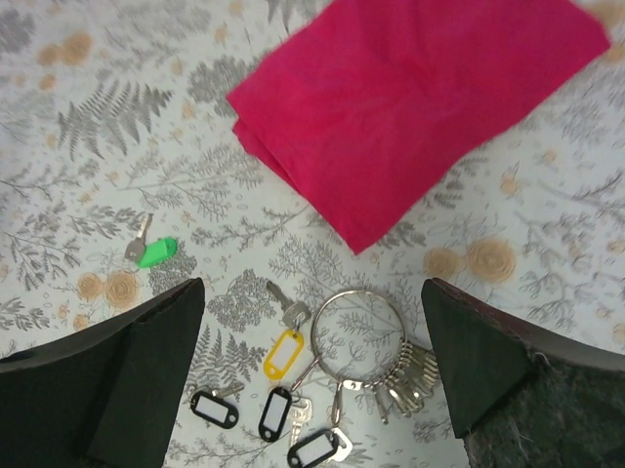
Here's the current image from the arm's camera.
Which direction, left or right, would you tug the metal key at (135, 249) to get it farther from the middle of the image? left
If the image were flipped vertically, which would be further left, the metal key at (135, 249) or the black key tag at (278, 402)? the metal key
